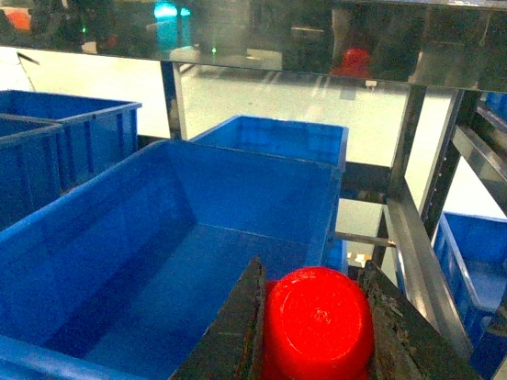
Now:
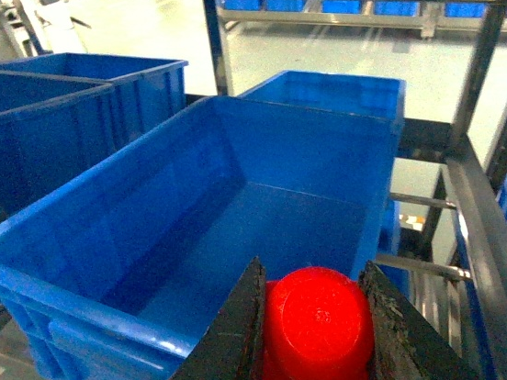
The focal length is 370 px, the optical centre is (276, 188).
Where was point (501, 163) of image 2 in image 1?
[434, 204]
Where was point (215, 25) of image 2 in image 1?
[169, 68]
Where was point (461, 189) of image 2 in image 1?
[400, 228]
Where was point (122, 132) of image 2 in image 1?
[70, 173]
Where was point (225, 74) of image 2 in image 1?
[178, 117]
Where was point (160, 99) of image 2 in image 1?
[111, 140]
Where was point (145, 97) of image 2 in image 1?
[96, 138]
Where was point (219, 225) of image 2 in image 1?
[169, 266]
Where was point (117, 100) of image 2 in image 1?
[65, 141]
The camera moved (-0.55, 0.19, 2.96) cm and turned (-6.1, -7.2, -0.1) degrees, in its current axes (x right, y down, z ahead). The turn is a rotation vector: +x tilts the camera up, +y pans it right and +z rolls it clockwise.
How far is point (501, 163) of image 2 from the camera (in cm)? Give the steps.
In image 1: (434, 204)
Lens distortion: small
Without the rotation = (434, 204) rotated by (6.1, 7.2, 0.1) degrees = (493, 165)
Shift in x = 493 - 501 = -8 px, too small to triangulate
Depth ≈ 91.2 cm
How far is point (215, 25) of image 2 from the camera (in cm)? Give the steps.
In image 1: (169, 68)
Lens distortion: small
Without the rotation = (169, 68) rotated by (6.1, 7.2, 0.1) degrees = (215, 27)
Shift in y = 27 - 25 = 2 px, too small to triangulate
Depth ≈ 96.4 cm
